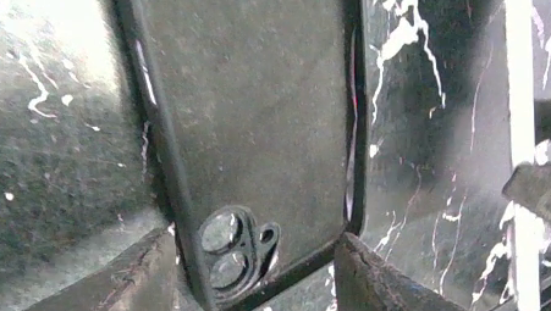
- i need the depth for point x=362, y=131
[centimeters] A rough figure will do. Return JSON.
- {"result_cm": 20}
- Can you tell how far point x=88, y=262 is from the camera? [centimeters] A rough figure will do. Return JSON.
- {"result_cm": 16}
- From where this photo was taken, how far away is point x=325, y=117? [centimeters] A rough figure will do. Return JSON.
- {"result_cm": 19}
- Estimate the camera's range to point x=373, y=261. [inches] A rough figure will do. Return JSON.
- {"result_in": 5}
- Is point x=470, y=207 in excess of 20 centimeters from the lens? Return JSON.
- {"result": true}
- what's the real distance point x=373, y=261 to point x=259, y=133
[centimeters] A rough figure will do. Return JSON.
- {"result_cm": 7}
